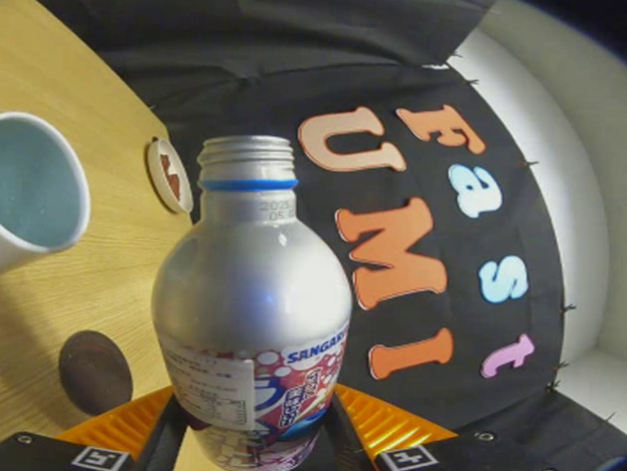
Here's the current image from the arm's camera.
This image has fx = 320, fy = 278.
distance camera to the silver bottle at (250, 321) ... 8.3cm.
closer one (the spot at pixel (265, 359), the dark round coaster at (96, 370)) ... The spot at pixel (265, 359).
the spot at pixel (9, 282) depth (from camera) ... 14.1cm.
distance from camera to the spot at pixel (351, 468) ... 8.2cm.
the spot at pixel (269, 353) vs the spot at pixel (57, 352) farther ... The spot at pixel (57, 352).
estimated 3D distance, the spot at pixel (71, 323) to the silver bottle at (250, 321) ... 22.6cm.
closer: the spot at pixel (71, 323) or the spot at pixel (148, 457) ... The spot at pixel (148, 457).
